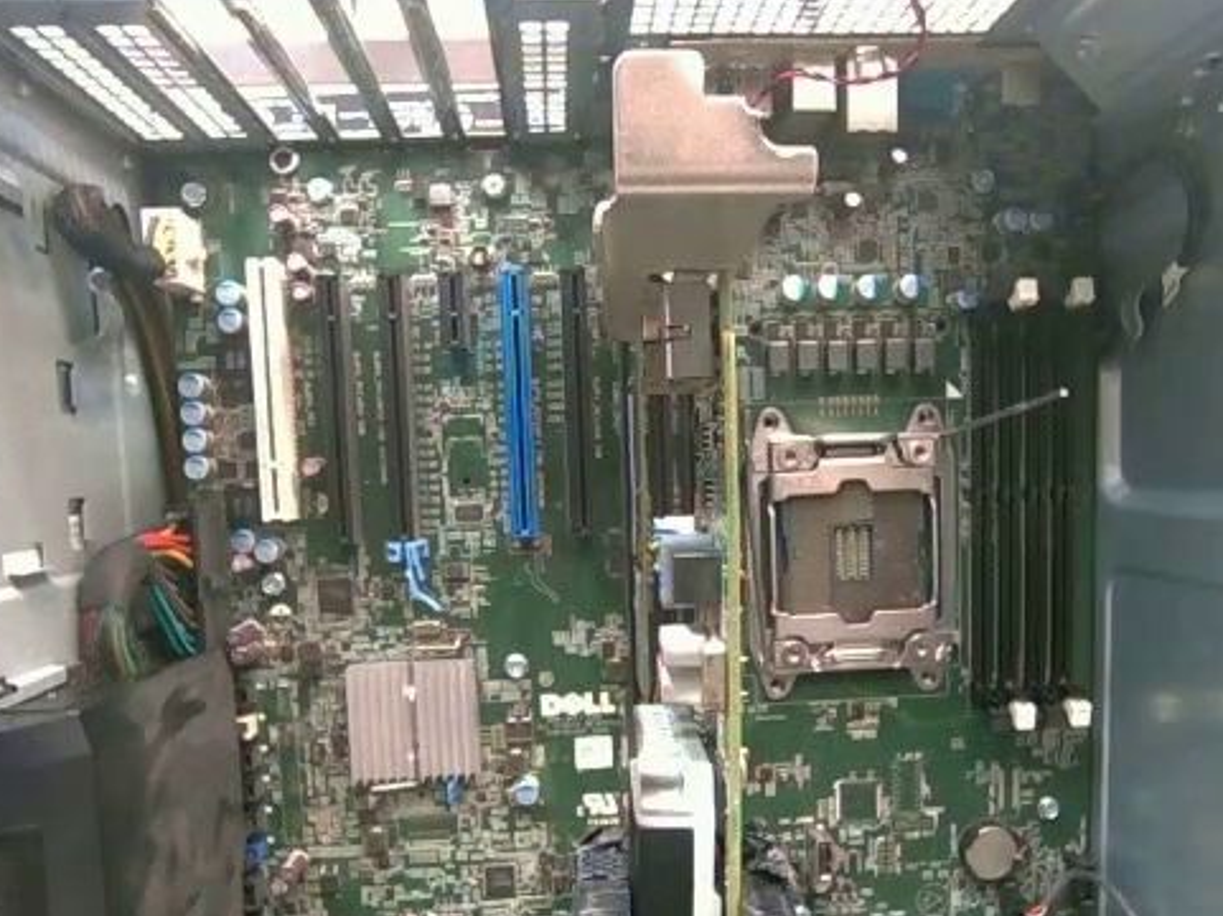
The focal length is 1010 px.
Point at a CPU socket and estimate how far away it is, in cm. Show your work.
Pixel: (850, 535)
Edges: (851, 434), (855, 671)
Apparent size = √((855 − 851)² + (671 − 434)²) = 237 px
Actual size ≈ 8.4 cm
Depth = focal length × actual size ÷ apparent size = 1010 × 8.4 ÷ 237 = 35.8 cm
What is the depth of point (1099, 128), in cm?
34.4
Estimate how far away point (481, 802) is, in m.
0.358
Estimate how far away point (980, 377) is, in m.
0.354
